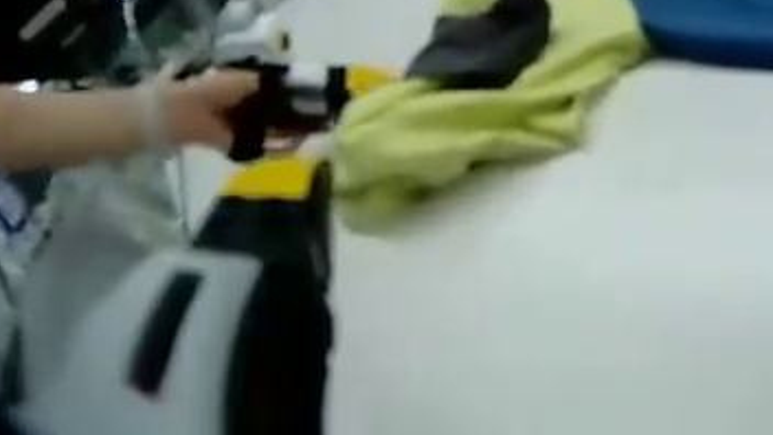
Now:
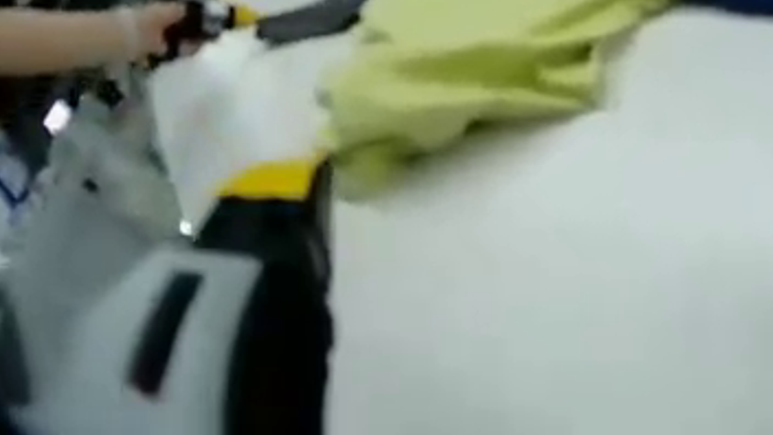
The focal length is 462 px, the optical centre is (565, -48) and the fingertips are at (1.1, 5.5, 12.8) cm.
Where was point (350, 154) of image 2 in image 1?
[361, 191]
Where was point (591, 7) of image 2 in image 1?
[576, 63]
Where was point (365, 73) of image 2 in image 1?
[376, 116]
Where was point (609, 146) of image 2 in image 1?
[594, 185]
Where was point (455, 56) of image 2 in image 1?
[456, 102]
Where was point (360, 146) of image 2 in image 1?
[371, 183]
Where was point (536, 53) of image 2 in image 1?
[528, 103]
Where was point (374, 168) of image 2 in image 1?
[384, 203]
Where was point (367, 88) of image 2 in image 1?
[378, 129]
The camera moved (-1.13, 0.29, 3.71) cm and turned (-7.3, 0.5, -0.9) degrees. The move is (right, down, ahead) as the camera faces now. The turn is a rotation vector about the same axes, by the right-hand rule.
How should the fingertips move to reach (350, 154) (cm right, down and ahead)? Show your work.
In image 1: (361, 191)
Lens distortion: too large to triangulate
Estimated depth ≈ 23.3 cm
Right of the camera ≈ -12.7 cm
Down from the camera ≈ 11.9 cm
Offset = (right, down, depth) − fingertips = (-12.7, 11.9, 23.3) − (1.1, 5.5, 12.8) = (-13.8, 6.4, 10.5) cm
Between the fingers? no
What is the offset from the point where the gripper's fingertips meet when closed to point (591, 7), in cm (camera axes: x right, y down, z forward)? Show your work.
In image 1: (576, 63)
Lens distortion: small
With the camera's turn undone = (576, 63) rotated by (7.3, -0.5, 0.9) degrees = (571, 2)
Disparity in x = 571 − 591 = -20 px
Pixels from centre = 571 − 565 = 6 px
Depth = (focal length × move right − pixels from centre × move ahead) / disparity = (462 × (-1.13) − 6 × 3.71) / (-20) = (-522.06 − 22.26) / (-20) = -544.32 / (-20) = 27.2 cm
Right of the camera = (x − centre x) × depth / focal length = (591 − 565) × 27.2 / 462 = 1.5 cm
Down from the camera = (y − centre y) × depth / focal length = (7 − (-48)) × 27.2 / 462 = 3.2 cm
Offset = (right, down, depth) − fingertips = (1.5, 3.2, 27.2) − (1.1, 5.5, 12.8) = (0.4, -2.3, 14.4) cm
Between the fingers? no
